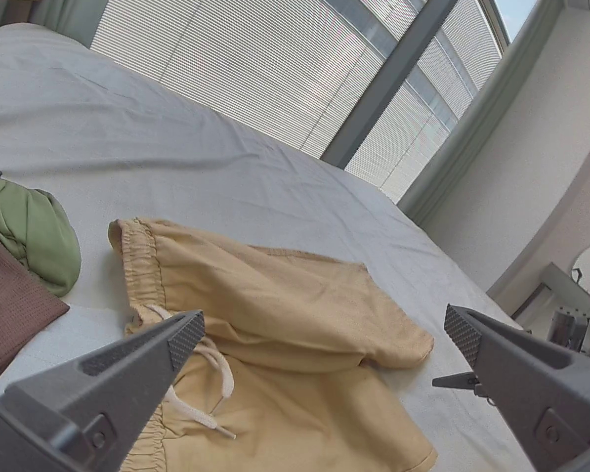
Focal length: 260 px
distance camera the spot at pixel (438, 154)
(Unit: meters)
1.634
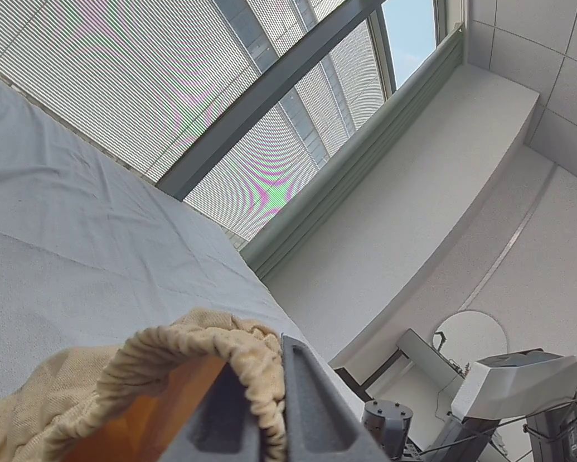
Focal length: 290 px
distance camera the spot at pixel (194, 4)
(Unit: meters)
0.911
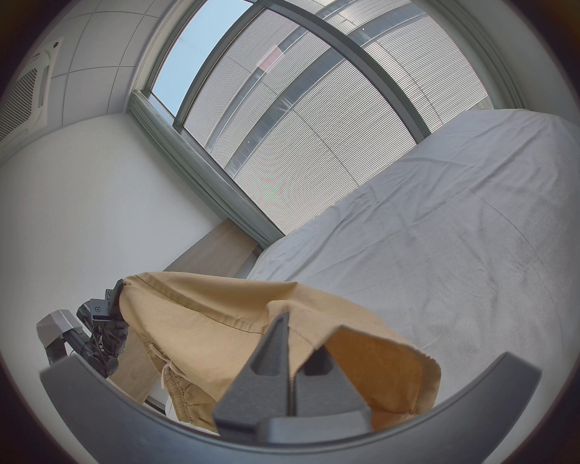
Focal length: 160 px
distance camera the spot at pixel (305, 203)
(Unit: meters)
1.299
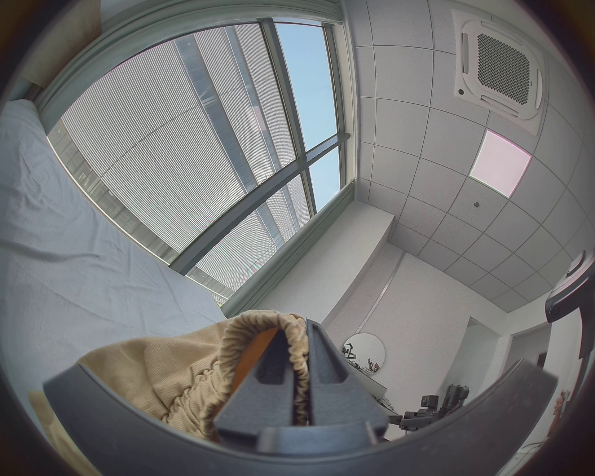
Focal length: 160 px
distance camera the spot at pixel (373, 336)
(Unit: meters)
2.126
